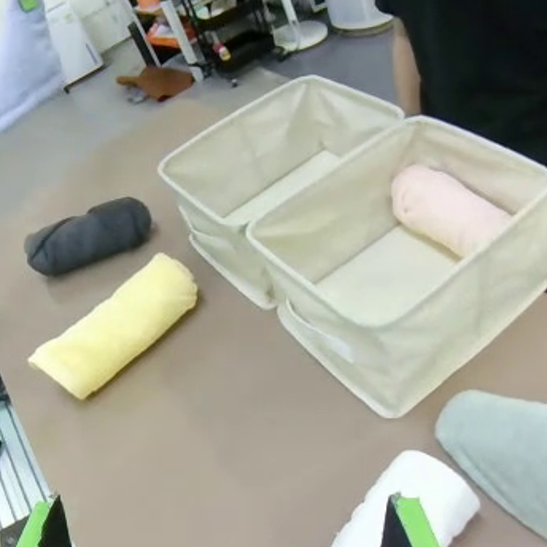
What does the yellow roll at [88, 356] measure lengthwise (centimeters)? 21.7 cm.
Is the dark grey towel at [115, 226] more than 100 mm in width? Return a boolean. False
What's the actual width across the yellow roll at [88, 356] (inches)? 3.1 in.
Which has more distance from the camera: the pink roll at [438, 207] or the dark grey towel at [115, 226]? The dark grey towel.
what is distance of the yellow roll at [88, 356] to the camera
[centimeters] 69.9 cm.
